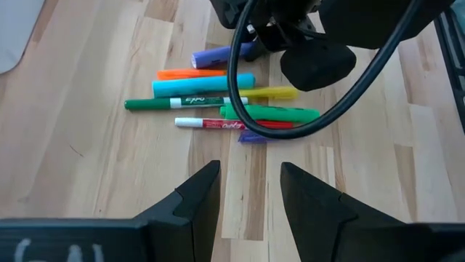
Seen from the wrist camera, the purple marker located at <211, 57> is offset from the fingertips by 3.8 cm to the left.
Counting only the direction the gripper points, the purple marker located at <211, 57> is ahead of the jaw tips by 19.9 cm.
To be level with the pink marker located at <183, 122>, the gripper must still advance 14.9 cm.
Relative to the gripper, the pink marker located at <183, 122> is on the left.
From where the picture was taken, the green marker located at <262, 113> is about 27.6 cm away.
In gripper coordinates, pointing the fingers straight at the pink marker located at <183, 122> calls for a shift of 6.6 cm to the left and 2.2 cm down.
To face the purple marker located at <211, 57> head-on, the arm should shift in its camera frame up.
